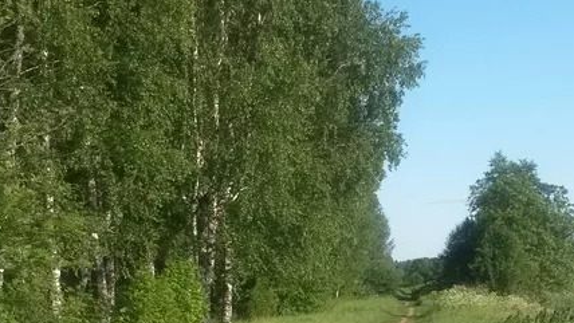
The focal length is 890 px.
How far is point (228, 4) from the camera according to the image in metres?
23.6

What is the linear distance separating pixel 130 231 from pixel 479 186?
46.0m

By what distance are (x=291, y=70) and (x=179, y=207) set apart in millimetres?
4784

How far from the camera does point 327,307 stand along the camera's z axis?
137 feet

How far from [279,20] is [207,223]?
5.78m

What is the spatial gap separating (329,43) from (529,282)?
34.7 meters

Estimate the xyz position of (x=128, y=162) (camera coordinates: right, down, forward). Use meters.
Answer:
(-3.24, 0.06, 19.07)

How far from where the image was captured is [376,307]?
4835 cm

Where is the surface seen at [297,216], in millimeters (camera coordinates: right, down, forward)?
(311, 1589, 25668)

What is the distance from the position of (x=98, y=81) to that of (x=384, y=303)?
42.5m

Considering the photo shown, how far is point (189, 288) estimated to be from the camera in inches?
808

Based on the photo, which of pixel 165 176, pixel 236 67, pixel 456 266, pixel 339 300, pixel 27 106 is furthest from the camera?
pixel 456 266

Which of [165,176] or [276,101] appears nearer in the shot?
[165,176]

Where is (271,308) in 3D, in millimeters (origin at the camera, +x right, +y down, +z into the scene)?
(-572, 5638, 33939)

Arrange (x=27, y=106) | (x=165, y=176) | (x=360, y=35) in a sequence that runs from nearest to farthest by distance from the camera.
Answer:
1. (x=27, y=106)
2. (x=165, y=176)
3. (x=360, y=35)

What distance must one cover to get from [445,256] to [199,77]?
162 feet

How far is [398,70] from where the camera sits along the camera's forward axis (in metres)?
30.9

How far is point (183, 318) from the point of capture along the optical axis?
770 inches

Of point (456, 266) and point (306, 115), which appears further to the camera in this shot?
point (456, 266)

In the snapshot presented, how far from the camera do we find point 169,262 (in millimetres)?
21458

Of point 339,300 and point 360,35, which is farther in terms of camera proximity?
point 339,300

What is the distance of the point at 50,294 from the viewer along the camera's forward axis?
537 inches

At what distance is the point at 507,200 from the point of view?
60.0 metres
